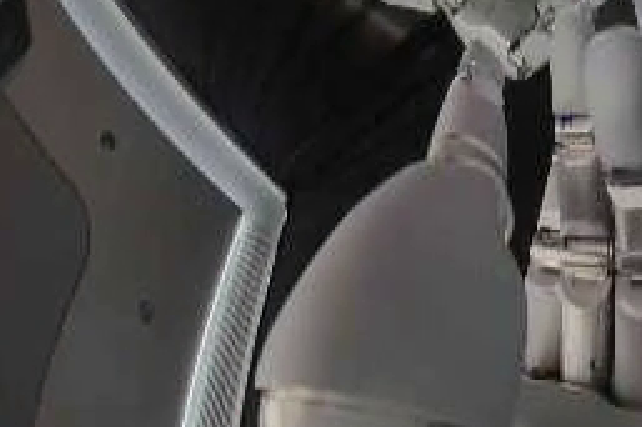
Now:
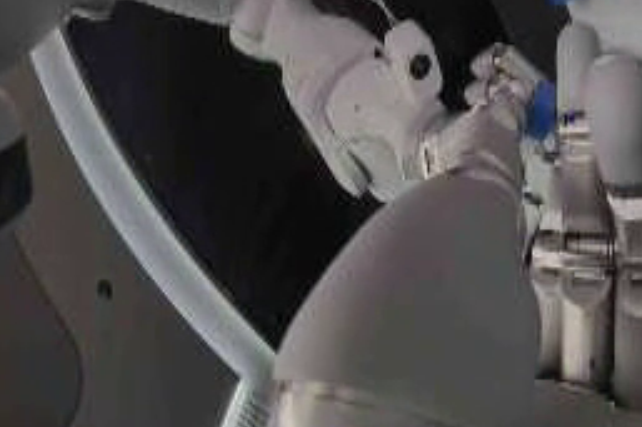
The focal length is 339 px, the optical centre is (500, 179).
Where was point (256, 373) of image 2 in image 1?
[258, 206]
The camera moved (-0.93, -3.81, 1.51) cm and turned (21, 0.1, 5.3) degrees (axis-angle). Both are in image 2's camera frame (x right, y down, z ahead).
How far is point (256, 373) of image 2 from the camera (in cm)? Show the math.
Same point in image 1: (258, 206)
Lens distortion: too large to triangulate
Depth ≈ 156.1 cm
